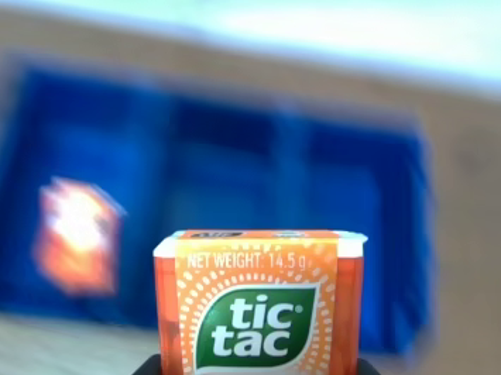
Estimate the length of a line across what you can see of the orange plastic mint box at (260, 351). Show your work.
True size ≈ 3.4 cm
Edges: (161, 351), (357, 351)
Size in pixels = 357 - 161 = 196 px
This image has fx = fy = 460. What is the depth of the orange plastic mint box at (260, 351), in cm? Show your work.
Distance from the camera = focal length × true size / size in pixels = 460 × 3.4 / 196 = 8.0 cm
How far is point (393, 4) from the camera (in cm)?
42.9
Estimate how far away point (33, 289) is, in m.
0.333
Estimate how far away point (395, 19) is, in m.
0.435
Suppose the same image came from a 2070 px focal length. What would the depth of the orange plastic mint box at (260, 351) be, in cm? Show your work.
Distance from the camera = focal length × true size / size in pixels = 2070 × 3.4 / 196 = 35.9 cm
